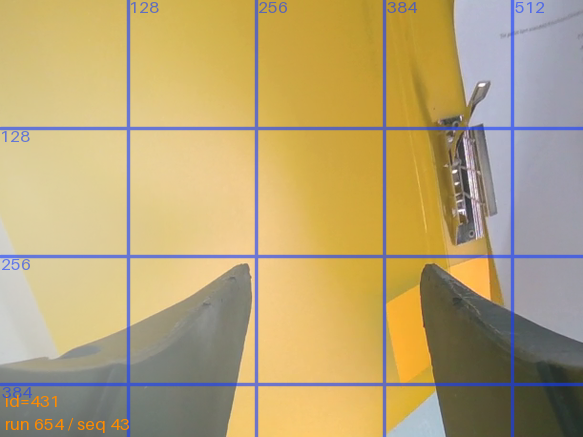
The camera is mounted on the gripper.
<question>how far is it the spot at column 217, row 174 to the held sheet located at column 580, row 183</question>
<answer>26.4 cm</answer>
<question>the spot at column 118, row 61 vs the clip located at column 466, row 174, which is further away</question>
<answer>the clip located at column 466, row 174</answer>
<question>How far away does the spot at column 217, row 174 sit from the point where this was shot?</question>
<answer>24.4 cm</answer>
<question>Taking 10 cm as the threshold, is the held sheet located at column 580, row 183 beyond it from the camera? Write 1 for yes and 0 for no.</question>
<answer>1</answer>
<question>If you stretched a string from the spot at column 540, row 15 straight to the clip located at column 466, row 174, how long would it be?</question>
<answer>13.8 cm</answer>
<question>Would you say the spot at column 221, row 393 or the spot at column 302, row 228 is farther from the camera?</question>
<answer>the spot at column 302, row 228</answer>
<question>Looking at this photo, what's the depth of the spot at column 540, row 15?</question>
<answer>29.4 cm</answer>
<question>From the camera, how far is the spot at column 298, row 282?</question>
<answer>27.5 cm</answer>
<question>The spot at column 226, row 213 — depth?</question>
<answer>24.9 cm</answer>
